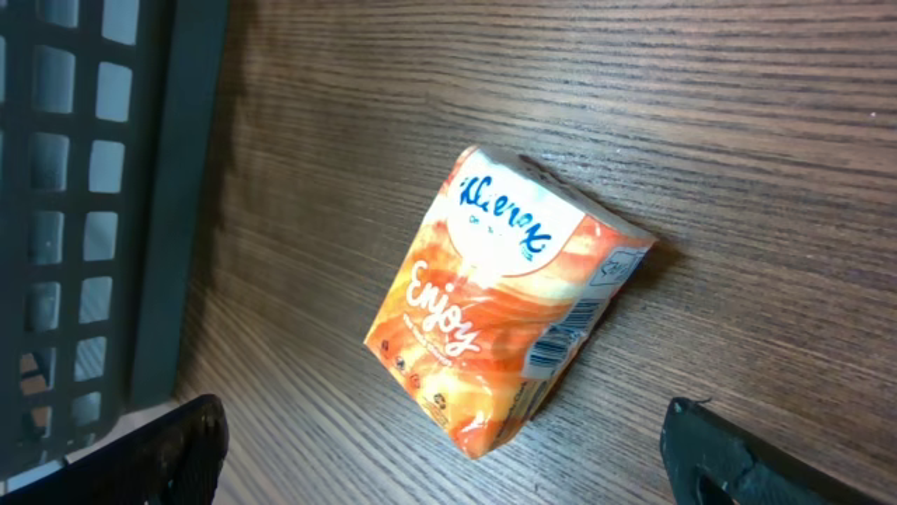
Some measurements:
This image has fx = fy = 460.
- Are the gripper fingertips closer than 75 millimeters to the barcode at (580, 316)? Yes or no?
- Yes.
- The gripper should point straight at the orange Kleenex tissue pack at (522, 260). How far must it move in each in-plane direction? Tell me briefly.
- About 18 millimeters to the right and 24 millimeters up.
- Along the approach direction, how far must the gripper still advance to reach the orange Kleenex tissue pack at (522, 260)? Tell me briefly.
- Estimated 26 millimeters.
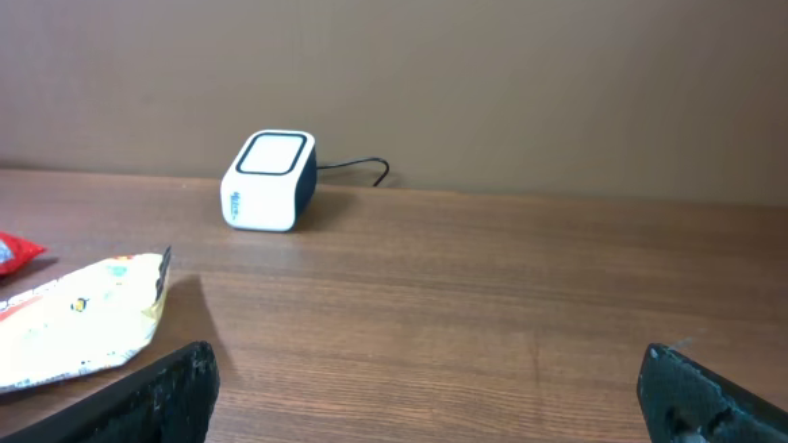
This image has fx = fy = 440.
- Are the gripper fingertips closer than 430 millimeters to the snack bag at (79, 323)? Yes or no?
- Yes.
